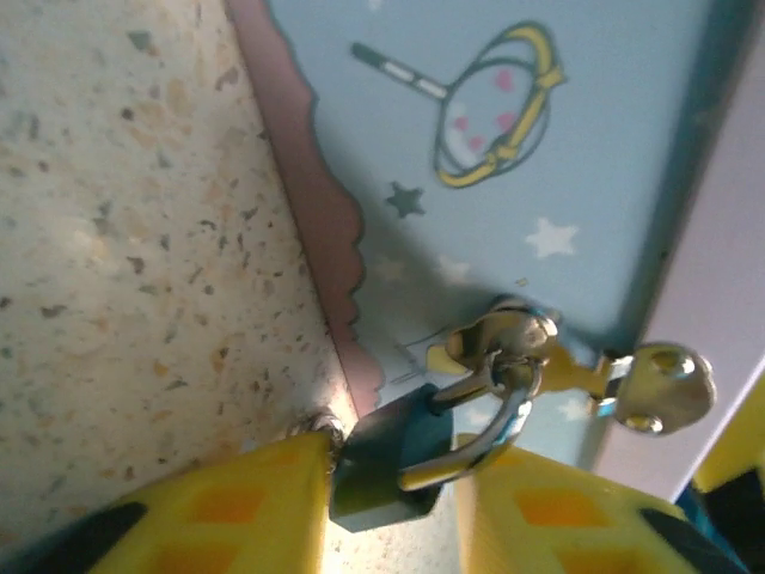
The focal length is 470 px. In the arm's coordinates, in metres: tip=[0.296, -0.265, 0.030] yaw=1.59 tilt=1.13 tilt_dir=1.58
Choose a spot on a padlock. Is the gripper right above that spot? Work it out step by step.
Padlock: at (380, 468)
Going straight down, the gripper lands at: (358, 446)
Offset right in the image ≈ -0.007 m, ignoring height (the point only appears right of the landing spot because of the viewpoint)
Offset up in the image ≈ 0.005 m, ignoring height (the point only appears below the landing spot because of the viewpoint)
Image right, in the arm's axes = (cos(yaw), sin(yaw)) = (cos(1.59), sin(1.59)) = (-0.019, 1.000)
Image up, in the arm's axes = (-sin(yaw), cos(yaw)) = (-1.000, -0.019)
Move = offset right · image right + offset up · image up = -0.007 · (-0.019, 1.000) + 0.005 · (-1.000, -0.019) = (-0.005, -0.007) m
Target = tip + move = (0.296, -0.265) + (-0.005, -0.007) = (0.291, -0.272) m
Distance to move = √((-0.005)² + (-0.007)²) = 0.009 m
Lined up (within 0.02 m)? 0.009 < 0.02, so yes
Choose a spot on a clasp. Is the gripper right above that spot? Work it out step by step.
Clasp: at (502, 341)
Going straight down, the gripper lands at: (358, 446)
Offset right in the image ≈ 0.011 m
Offset up in the image ≈ 0.026 m
Image right, in the arm's axes = (cos(yaw), sin(yaw)) = (cos(1.59), sin(1.59)) = (-0.019, 1.000)
Image up, in the arm's axes = (-sin(yaw), cos(yaw)) = (-1.000, -0.019)
Move = offset right · image right + offset up · image up = 0.011 · (-0.019, 1.000) + 0.026 · (-1.000, -0.019) = (-0.026, 0.011) m
Target = tip + move = (0.296, -0.265) + (-0.026, 0.011) = (0.270, -0.254) m
Distance to move = √((-0.026)² + 0.011²) = 0.028 m
Lined up (within 0.02 m)? 0.028 ≥ 0.02, so no
